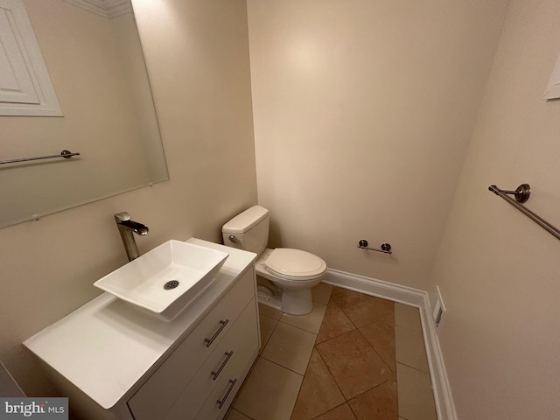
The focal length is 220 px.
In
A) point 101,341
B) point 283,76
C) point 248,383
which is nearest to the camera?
point 101,341

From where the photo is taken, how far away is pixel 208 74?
129 centimetres

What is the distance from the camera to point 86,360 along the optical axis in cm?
65

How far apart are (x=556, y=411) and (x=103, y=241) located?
1.46 m

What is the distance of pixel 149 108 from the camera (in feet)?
3.34

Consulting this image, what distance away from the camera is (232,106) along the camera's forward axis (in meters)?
1.50

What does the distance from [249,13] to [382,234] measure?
1831 mm

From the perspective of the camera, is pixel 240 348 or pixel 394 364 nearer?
pixel 240 348

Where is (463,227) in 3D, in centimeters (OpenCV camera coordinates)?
(97, 10, 116)

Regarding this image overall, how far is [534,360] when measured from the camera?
579 mm

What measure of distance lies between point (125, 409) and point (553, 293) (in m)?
1.14

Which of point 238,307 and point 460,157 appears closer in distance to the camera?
point 238,307

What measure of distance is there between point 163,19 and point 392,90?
127cm

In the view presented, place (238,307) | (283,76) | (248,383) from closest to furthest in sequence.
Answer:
(238,307), (248,383), (283,76)

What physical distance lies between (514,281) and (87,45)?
1684 millimetres

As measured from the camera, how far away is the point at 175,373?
73 cm

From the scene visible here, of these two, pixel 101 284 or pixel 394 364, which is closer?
pixel 101 284

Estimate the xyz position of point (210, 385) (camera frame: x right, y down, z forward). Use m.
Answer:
(-0.29, 0.74, 0.92)

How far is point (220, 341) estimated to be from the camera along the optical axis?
0.95 metres

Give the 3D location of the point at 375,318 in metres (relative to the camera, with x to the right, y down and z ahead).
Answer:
(0.72, 0.82, 1.65)

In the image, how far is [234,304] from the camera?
1.01 metres

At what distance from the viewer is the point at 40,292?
0.73m

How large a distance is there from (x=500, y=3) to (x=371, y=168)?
934 mm
